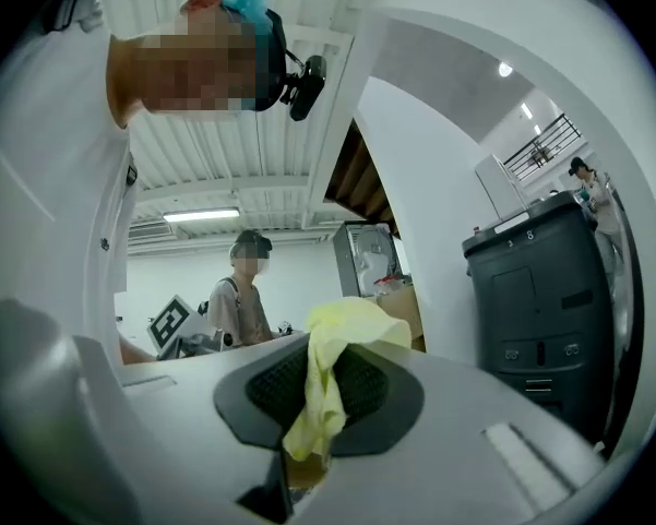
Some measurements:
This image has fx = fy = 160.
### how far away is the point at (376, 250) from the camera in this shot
1.680 metres

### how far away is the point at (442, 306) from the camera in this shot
0.704 metres

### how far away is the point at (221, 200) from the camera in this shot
2.181 metres

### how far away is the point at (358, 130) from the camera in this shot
1.382 metres

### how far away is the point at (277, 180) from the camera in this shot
1.961 metres

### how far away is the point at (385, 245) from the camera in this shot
1.716 metres

